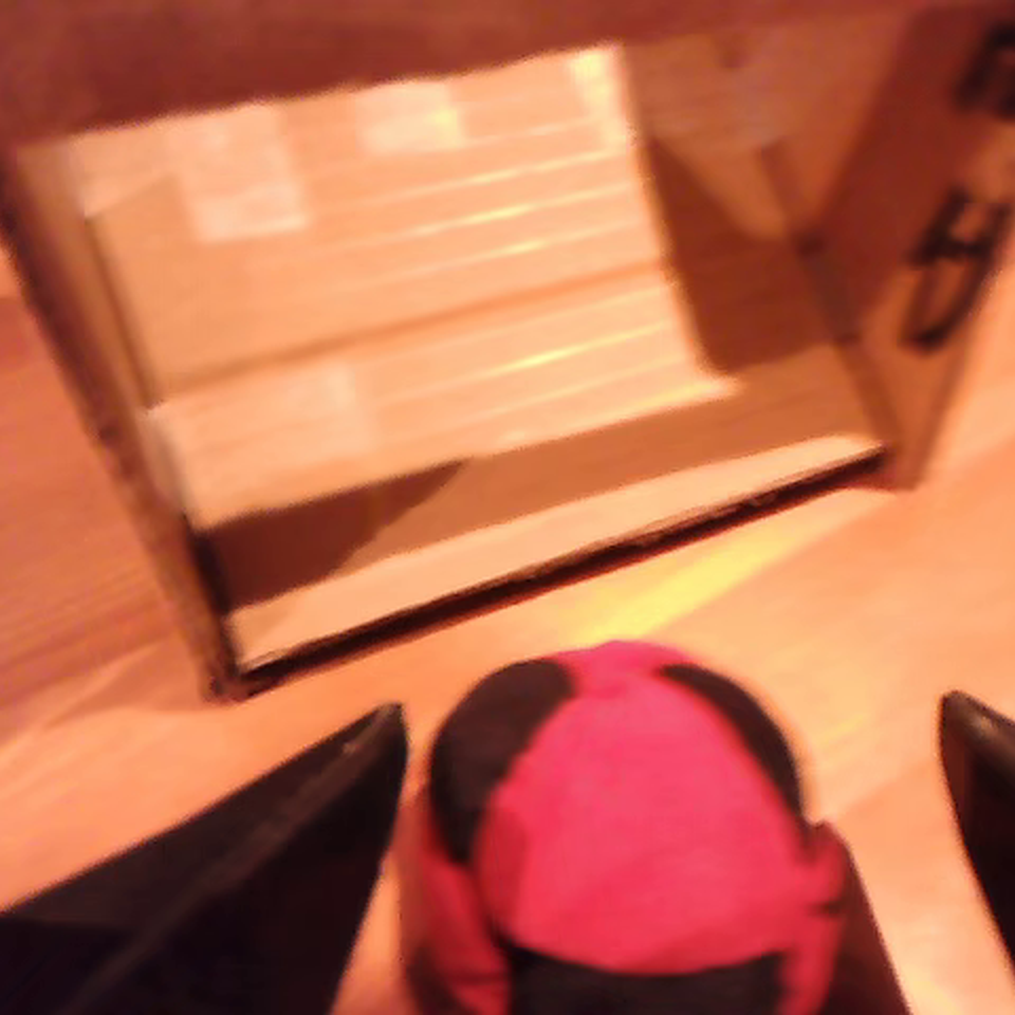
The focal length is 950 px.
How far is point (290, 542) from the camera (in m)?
0.168
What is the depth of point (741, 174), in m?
0.204
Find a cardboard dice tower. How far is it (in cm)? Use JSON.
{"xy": [407, 347], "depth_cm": 17.9}
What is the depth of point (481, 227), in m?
0.187
